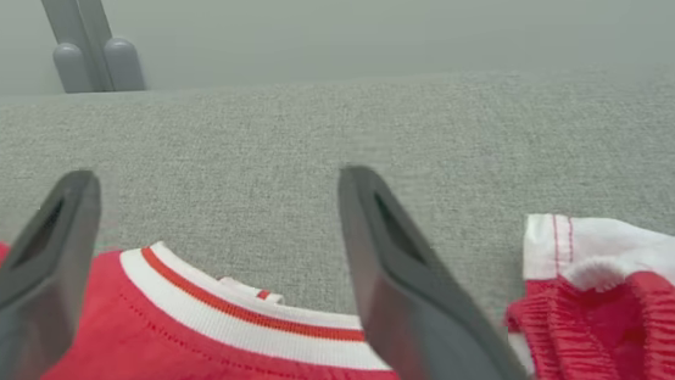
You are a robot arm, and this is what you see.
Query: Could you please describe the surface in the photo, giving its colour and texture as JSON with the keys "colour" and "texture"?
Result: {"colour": "grey", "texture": "fabric-like"}
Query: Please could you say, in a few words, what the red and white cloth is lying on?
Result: A grey fabric-like surface.
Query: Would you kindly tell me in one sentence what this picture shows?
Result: Two grey gripper fingers reach over a grey fabric-like surface where red clothing or cloth with white trim is lying.
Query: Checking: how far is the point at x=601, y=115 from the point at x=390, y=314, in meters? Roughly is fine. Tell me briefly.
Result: Somewhere around 0.30 m.
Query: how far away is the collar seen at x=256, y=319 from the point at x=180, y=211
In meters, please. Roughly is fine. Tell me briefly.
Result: Somewhere around 0.11 m.
